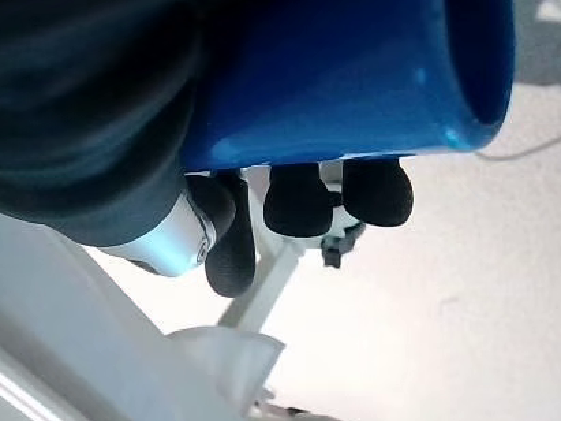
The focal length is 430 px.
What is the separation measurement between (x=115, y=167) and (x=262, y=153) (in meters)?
0.031

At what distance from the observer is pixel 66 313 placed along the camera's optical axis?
18.7 cm

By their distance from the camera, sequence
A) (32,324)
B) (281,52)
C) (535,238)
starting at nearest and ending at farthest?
(281,52) → (32,324) → (535,238)

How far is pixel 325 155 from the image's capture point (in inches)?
3.37

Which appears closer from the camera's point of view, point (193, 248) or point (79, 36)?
point (79, 36)

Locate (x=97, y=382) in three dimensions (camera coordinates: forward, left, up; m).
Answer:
(0.195, 0.088, -0.082)

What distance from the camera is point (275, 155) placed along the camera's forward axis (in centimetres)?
8.7

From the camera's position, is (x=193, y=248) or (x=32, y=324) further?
(x=32, y=324)

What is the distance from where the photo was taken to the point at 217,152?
8.7 cm

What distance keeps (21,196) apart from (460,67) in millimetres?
78

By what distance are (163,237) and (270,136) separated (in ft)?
0.105

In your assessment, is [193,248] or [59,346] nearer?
[193,248]

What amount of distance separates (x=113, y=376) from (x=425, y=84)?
0.652 ft

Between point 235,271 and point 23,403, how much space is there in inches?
4.42

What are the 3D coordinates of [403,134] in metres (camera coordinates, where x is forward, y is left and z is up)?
(0.073, -0.020, 0.012)

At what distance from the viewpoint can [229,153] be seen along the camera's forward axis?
8.7 cm

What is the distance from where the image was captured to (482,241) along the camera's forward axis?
70.8 centimetres

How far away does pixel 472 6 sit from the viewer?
0.079 m

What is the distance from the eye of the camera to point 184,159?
91 mm

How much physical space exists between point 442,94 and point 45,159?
0.056m

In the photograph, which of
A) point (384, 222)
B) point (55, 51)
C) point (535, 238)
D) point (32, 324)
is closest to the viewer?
point (55, 51)

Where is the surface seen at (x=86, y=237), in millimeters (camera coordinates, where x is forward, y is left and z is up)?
(76, 36, -5)

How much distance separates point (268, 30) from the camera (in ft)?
0.246
